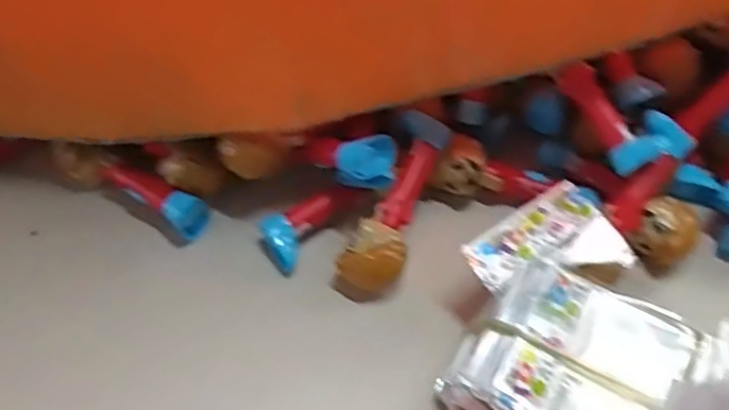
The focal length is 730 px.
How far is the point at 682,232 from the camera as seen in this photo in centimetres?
48.6

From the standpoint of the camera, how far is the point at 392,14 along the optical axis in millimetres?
1068

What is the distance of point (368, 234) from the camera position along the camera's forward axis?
1.552 ft

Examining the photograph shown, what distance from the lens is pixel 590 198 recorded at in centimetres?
48.4

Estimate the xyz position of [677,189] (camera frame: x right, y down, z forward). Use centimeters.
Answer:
(23.1, -1.1, 53.7)

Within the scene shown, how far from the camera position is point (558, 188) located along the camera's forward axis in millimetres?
484

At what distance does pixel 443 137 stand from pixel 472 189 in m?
0.04

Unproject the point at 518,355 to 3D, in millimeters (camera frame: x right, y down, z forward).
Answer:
(90, 88, 426)

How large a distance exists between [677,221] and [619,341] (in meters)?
0.10

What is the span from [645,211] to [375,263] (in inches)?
7.36

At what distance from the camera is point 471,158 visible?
51.3 cm

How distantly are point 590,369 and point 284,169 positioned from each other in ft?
0.78

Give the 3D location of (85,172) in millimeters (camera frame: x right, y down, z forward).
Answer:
(-196, -23, 511)

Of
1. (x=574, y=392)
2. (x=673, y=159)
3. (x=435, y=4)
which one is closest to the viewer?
(x=574, y=392)

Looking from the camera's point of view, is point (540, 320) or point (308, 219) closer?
point (540, 320)

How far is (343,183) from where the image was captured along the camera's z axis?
0.51m

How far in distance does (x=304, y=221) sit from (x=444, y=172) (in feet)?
0.34

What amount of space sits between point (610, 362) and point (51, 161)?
0.40 meters

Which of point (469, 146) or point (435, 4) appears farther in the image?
point (435, 4)

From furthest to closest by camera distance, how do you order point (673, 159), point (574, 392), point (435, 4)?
point (435, 4) > point (673, 159) > point (574, 392)

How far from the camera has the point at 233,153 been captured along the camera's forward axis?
0.48 m

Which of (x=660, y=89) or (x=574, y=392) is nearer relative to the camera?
(x=574, y=392)

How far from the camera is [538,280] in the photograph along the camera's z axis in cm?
45.0
